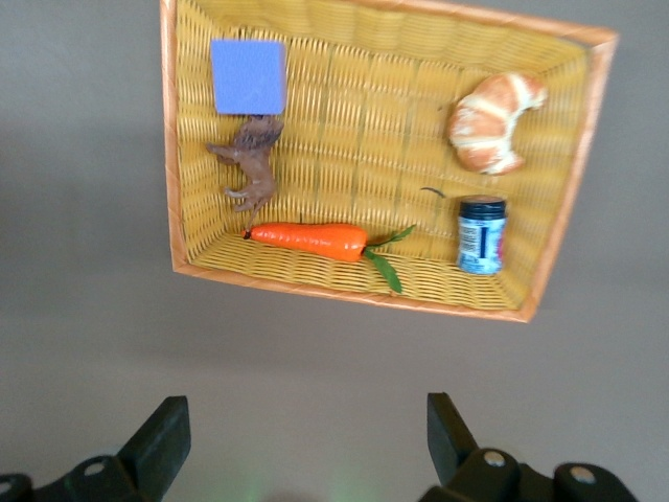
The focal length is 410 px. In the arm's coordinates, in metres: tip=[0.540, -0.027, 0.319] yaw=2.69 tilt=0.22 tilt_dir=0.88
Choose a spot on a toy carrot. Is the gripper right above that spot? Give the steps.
Toy carrot: at (338, 241)
Where the gripper would land: (339, 213)
Gap right in the picture: about 0.000 m
Gap up in the picture: about -0.023 m
Picture right, in the arm's axes = (cos(yaw), sin(yaw)) = (cos(2.69), sin(2.69)) = (-0.900, 0.436)
Picture up, in the arm's axes = (-sin(yaw), cos(yaw)) = (-0.436, -0.900)
Move = gap right * picture right + gap up * picture up = 0.000 * (-0.900, 0.436) + (-0.023) * (-0.436, -0.900) = (0.010, 0.021) m
Goal = tip + move = (0.540, -0.027) + (0.010, 0.021) = (0.550, -0.006) m
Length of the move = sqrt(0.010^2 + 0.021^2) = 0.023 m
Lined up (within 0.02 m)? 0.023 >= 0.02, so no
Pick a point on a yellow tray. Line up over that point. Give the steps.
Yellow tray: at (382, 70)
Where the gripper would land: (339, 213)
Gap right in the picture: about 0.045 m
Gap up in the picture: about 0.151 m
Picture right, in the arm's axes = (cos(yaw), sin(yaw)) = (cos(2.69), sin(2.69)) = (-0.900, 0.436)
Picture up, in the arm's axes = (-sin(yaw), cos(yaw)) = (-0.436, -0.900)
Move = gap right * picture right + gap up * picture up = 0.045 * (-0.900, 0.436) + 0.151 * (-0.436, -0.900) = (-0.106, -0.116) m
Goal = tip + move = (0.540, -0.027) + (-0.106, -0.116) = (0.434, -0.143) m
Length of the move = sqrt((-0.106)^2 + (-0.116)^2) = 0.157 m
Lined up to begin with (within 0.02 m)? 0.157 >= 0.02, so no
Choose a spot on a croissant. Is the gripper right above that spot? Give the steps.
Croissant: at (482, 128)
Where the gripper would land: (339, 213)
Gap right in the picture: about 0.138 m
Gap up in the picture: about 0.095 m
Picture right, in the arm's axes = (cos(yaw), sin(yaw)) = (cos(2.69), sin(2.69)) = (-0.900, 0.436)
Picture up, in the arm's axes = (-sin(yaw), cos(yaw)) = (-0.436, -0.900)
Move = gap right * picture right + gap up * picture up = 0.138 * (-0.900, 0.436) + 0.095 * (-0.436, -0.900) = (-0.166, -0.025) m
Goal = tip + move = (0.540, -0.027) + (-0.166, -0.025) = (0.374, -0.052) m
Length of the move = sqrt((-0.166)^2 + (-0.025)^2) = 0.168 m
Lined up (within 0.02 m)? 0.168 >= 0.02, so no
